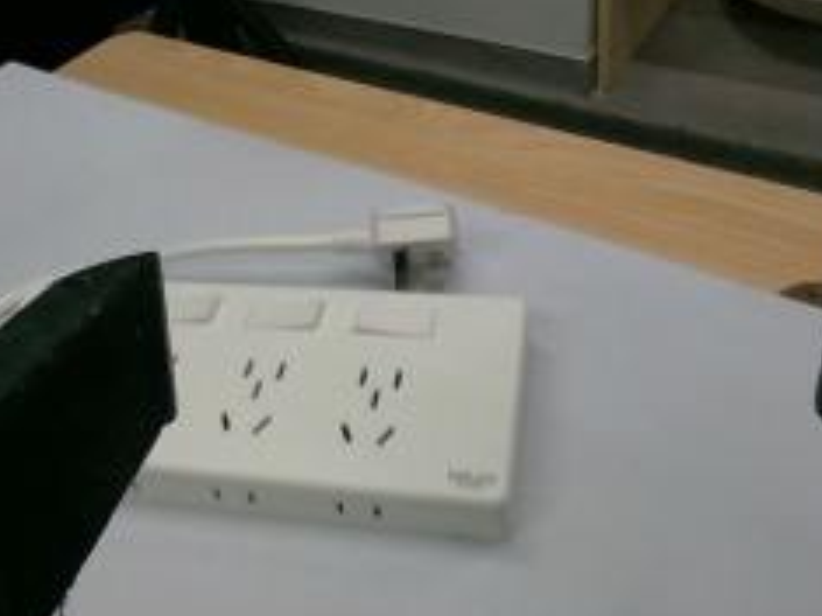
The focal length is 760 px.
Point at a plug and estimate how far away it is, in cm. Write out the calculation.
Pixel: (411, 225)
Endpoints: (376, 246), (452, 246)
Apparent span = 452 - 376 = 76 px
Real span ≈ 3.2 cm
Distance from the camera = focal length * real span / apparent span = 760 * 3.2 / 76 = 32.0 cm
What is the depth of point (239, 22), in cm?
147.9
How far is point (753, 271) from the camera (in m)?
0.350
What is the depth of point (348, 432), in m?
0.255
